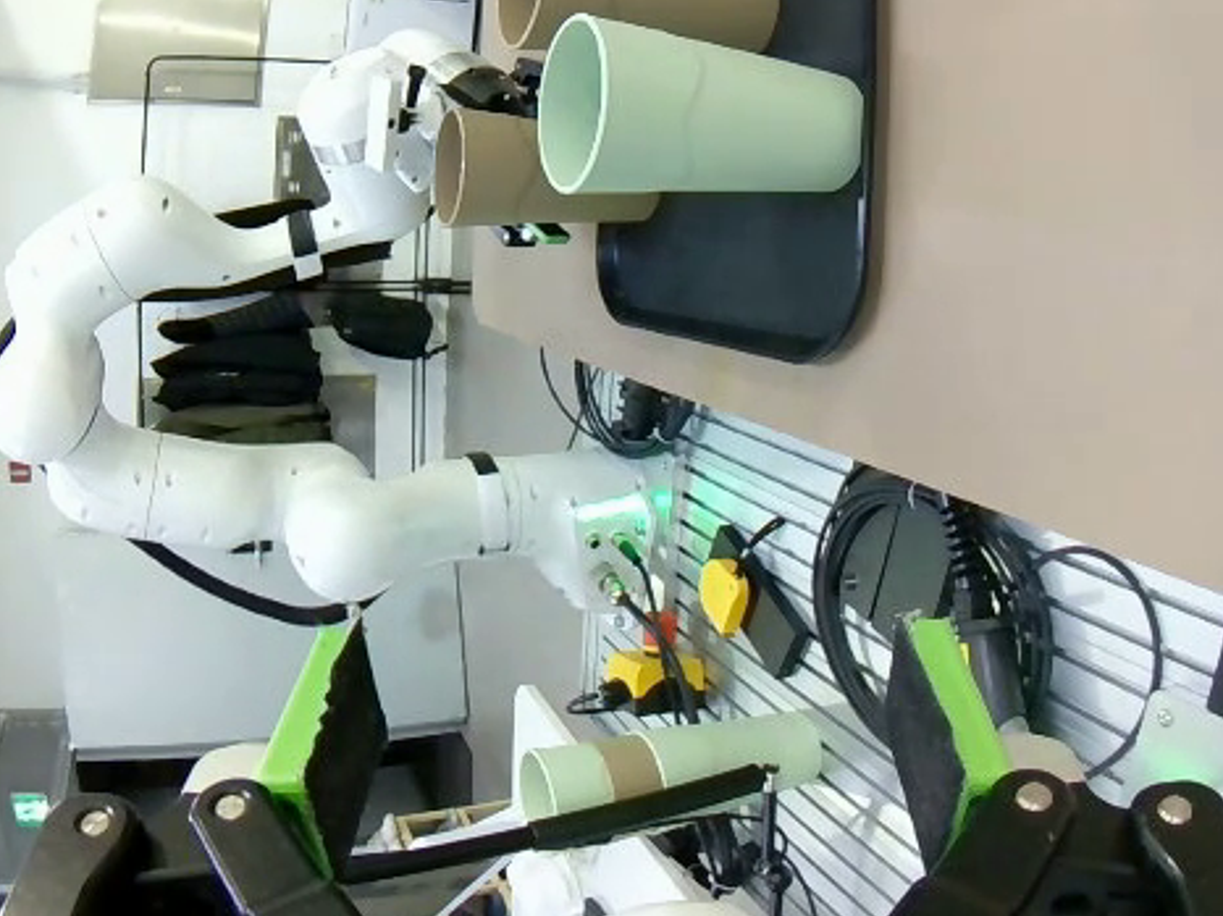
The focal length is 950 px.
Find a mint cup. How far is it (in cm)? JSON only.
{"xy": [646, 111], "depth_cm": 41.9}
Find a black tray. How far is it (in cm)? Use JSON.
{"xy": [757, 271], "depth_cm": 58.9}
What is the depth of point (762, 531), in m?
0.84
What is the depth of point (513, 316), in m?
1.02
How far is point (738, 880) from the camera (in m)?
0.84
